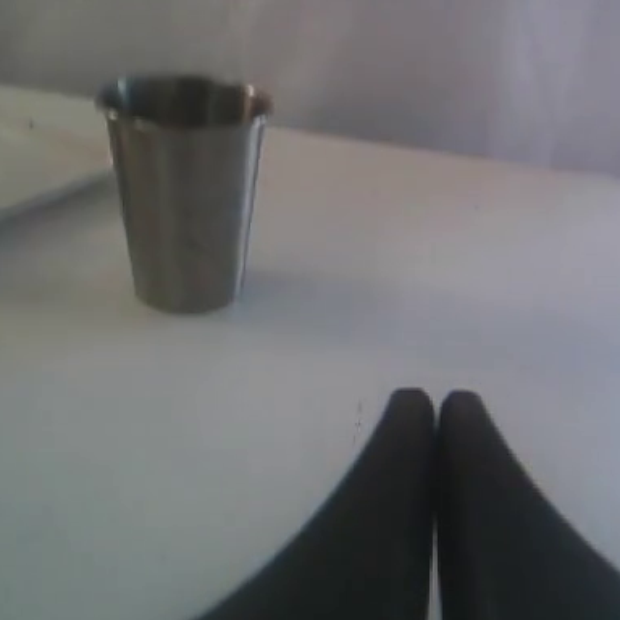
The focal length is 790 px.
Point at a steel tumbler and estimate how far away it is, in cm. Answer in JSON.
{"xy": [184, 192], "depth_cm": 41.2}
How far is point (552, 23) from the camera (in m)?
0.715
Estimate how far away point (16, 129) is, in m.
0.688
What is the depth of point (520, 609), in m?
0.066
